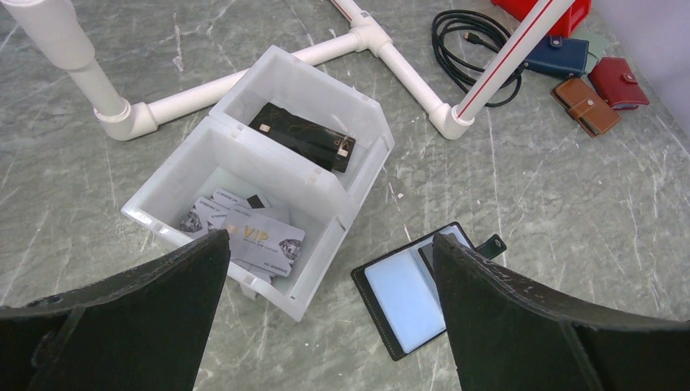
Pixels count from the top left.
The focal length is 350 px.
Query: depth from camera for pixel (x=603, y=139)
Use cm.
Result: Approximately 57.4 centimetres
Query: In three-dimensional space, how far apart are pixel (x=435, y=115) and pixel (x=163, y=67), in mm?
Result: Approximately 365 millimetres
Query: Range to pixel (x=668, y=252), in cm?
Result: Approximately 50.7 centimetres
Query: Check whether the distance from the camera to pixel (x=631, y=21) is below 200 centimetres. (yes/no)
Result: Yes
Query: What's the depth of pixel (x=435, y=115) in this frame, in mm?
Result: Approximately 486 millimetres
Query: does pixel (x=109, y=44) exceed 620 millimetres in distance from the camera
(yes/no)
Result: No
